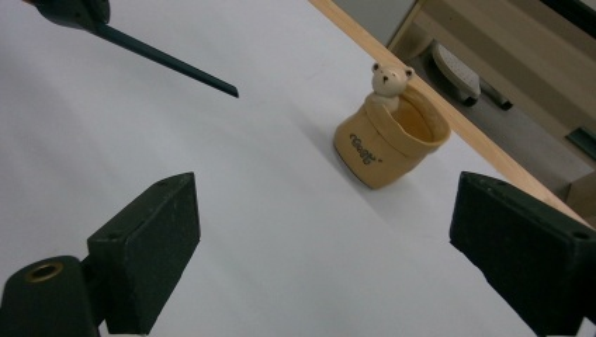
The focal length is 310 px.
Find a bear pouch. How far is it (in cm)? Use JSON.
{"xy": [385, 139], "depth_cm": 25.7}
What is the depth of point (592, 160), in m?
1.16
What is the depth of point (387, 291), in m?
0.24
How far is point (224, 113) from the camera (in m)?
0.29
